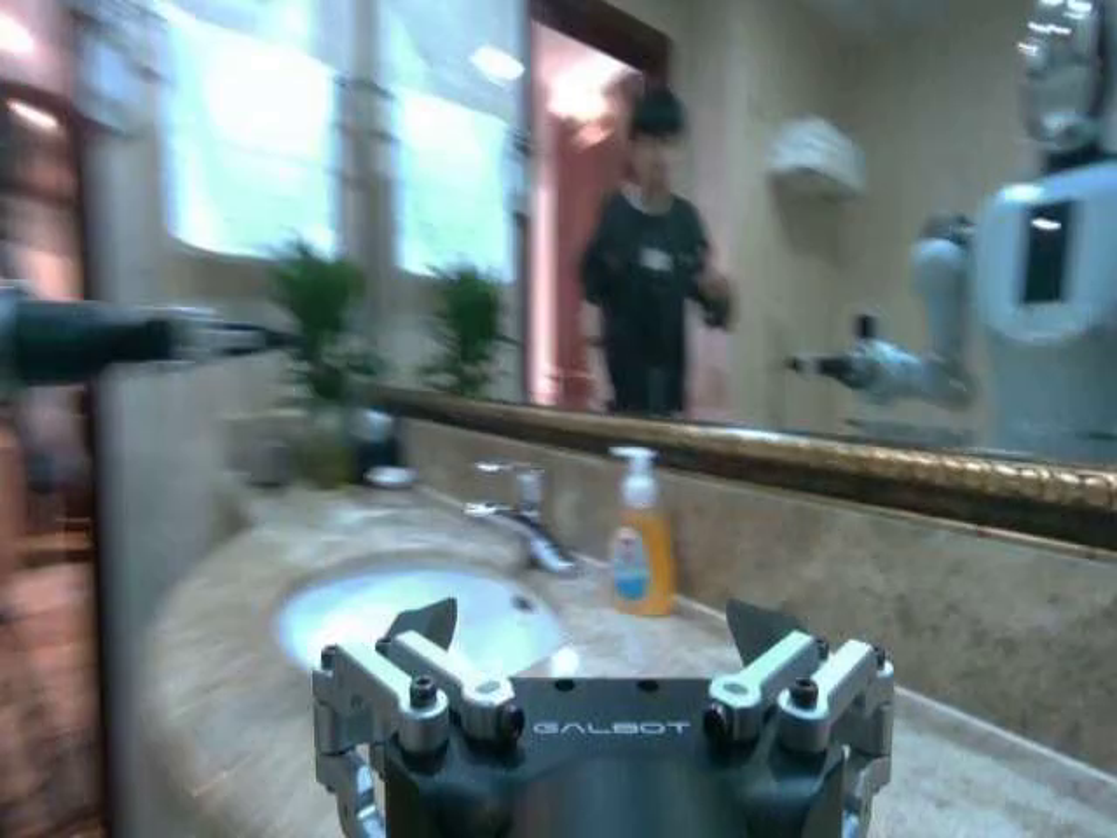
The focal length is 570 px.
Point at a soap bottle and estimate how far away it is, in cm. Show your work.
Position in the image: (641, 563)
Endpoints: (616, 531), (669, 531)
Size in the image = 669 - 616 = 53 px
Actual size ≈ 6.7 cm
Distance from the camera = focal length · actual size / size in the image = 570 · 6.7 / 53 = 72.1 cm
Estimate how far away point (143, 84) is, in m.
1.364
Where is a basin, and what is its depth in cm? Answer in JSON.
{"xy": [510, 629], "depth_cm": 72.3}
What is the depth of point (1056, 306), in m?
0.981
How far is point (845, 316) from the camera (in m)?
2.546
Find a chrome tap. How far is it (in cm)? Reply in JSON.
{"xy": [545, 545], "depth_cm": 87.2}
